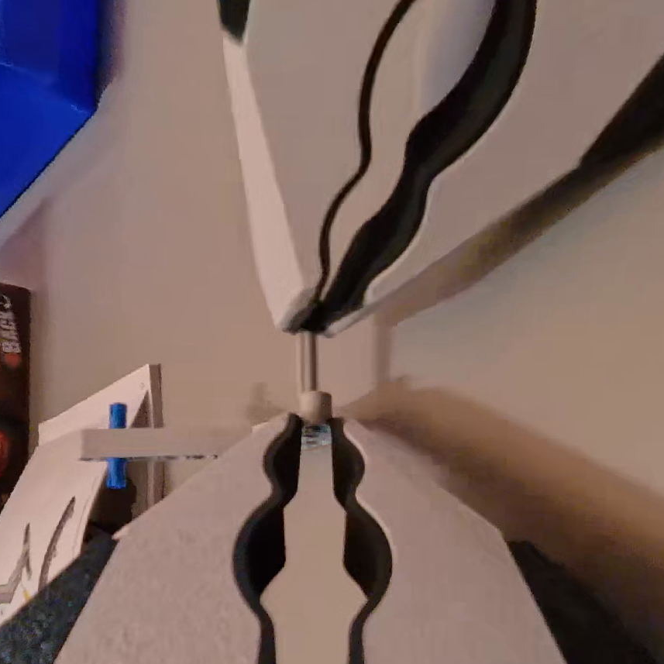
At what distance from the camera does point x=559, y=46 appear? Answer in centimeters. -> 10.4 centimeters from the camera.
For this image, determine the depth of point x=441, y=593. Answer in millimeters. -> It's roughly 81 millimeters from the lens.
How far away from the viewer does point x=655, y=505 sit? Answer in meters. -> 0.106 meters.
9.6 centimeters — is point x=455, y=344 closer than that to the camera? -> no
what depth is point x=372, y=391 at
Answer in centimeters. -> 16.2 centimeters from the camera.
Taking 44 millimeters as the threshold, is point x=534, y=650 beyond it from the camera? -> yes
